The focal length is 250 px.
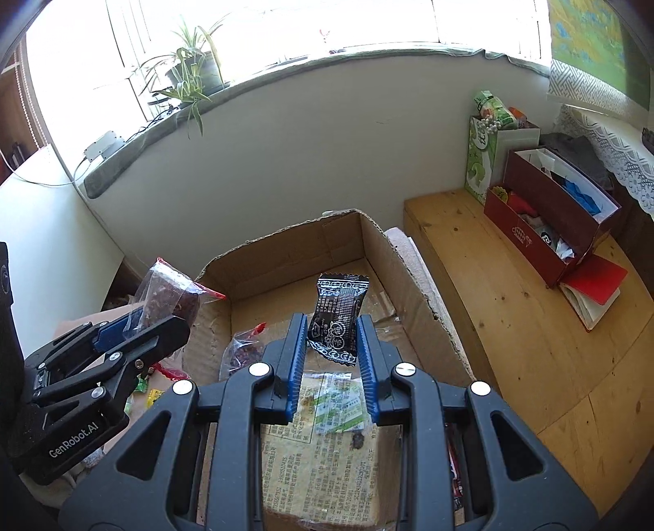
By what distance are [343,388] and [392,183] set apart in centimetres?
62.1

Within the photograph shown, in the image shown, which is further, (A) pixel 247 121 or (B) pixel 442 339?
(A) pixel 247 121

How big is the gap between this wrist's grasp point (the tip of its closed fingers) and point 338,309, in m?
0.013

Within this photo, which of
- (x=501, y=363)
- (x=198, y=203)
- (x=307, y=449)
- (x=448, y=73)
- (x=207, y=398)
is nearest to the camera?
(x=207, y=398)

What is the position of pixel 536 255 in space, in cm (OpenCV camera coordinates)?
(47.5, -0.5, 43.2)

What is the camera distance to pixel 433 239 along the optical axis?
587mm

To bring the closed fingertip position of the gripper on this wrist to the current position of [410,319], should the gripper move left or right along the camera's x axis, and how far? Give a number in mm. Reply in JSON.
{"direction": "right", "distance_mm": 59}

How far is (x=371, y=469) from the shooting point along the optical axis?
0.340 feet

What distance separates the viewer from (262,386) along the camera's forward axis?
72 millimetres

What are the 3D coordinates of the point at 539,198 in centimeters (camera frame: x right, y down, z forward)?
(49.3, -14.0, 42.4)

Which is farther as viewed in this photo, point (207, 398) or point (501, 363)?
point (501, 363)

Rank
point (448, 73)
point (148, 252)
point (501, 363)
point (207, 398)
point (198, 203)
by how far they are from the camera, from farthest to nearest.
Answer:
point (148, 252), point (198, 203), point (448, 73), point (501, 363), point (207, 398)

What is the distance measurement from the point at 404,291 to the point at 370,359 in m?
0.099

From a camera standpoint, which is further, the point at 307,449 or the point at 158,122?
the point at 158,122

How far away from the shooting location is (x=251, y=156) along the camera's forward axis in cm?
54.8

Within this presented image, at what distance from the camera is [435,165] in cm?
63.6

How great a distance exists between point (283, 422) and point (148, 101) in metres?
1.244

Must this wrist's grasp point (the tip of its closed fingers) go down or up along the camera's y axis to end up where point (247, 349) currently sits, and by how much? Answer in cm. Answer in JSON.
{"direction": "down", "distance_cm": 3.1}

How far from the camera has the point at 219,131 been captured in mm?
487

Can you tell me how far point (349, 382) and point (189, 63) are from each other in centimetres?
54.7

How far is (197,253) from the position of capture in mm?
720

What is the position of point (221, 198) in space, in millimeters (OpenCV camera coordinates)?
(-282, -158, 609)

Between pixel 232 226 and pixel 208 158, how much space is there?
21.3 centimetres

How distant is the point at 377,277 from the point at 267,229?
52.9 cm

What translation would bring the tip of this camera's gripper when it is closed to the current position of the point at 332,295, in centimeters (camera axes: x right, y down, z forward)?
(0.1, -1.7, 0.0)

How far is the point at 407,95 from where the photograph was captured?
486 mm

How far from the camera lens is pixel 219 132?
1.606 ft
